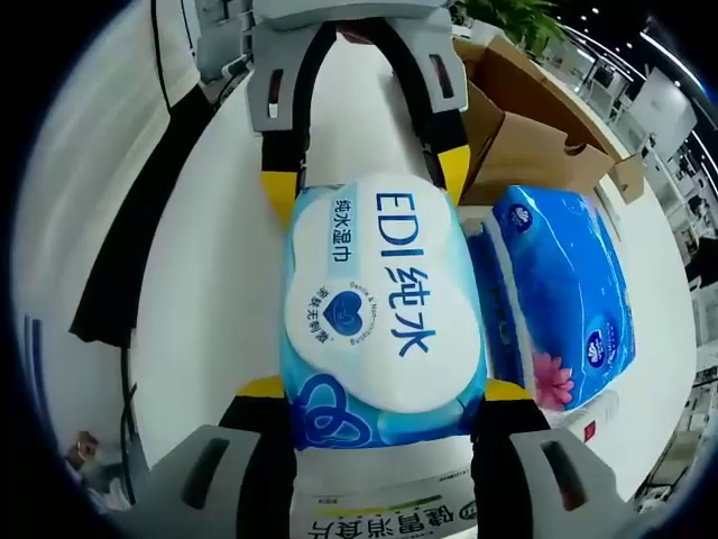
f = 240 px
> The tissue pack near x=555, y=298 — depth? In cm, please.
9.8
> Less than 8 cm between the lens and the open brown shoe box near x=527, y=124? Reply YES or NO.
NO
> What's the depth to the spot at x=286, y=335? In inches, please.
3.3
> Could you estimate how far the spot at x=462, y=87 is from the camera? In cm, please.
9.1
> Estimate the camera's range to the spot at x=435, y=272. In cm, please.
9.4
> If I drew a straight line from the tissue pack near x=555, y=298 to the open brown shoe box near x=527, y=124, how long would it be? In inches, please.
4.0
